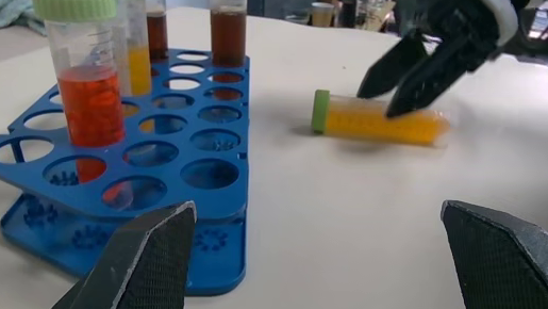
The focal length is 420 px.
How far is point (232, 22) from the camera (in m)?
0.326
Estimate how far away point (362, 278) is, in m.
0.206
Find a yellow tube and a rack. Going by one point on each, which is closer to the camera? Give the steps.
Yellow tube: pixel (378, 122), depth ≈ 33.7 cm
Rack: pixel (136, 173), depth ≈ 19.6 cm
Compare the depths: 19.6 < 33.7
Closer to the camera: rack
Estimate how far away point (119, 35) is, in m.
0.252
